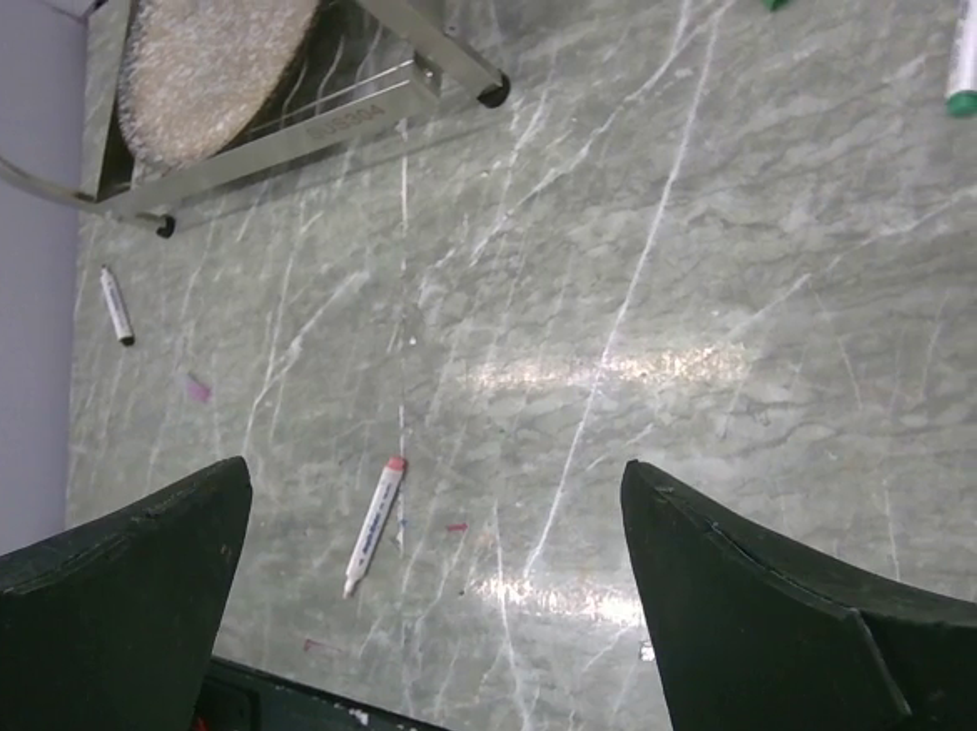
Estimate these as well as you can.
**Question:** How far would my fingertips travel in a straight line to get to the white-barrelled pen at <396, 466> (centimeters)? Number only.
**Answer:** 30.5

